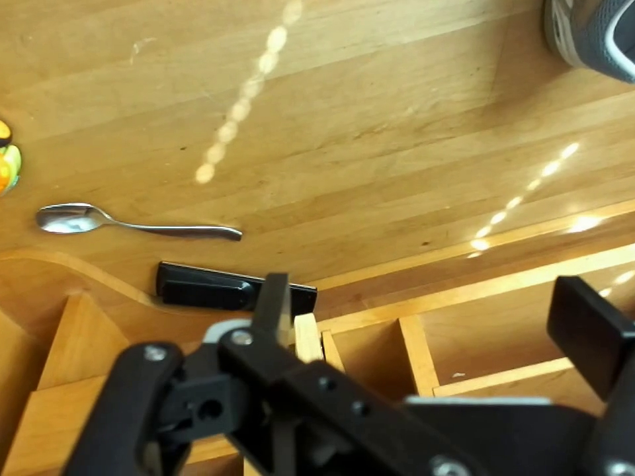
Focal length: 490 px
* **lens-to-spoon at [74, 219] distance:** 51 centimeters
* **the point at [251, 182] distance from the spoon at [74, 219]:** 18 centimeters
* **estimated depth of the point at [398, 357]:** 48 centimeters
* **measured depth of the point at [29, 127]:** 45 centimeters
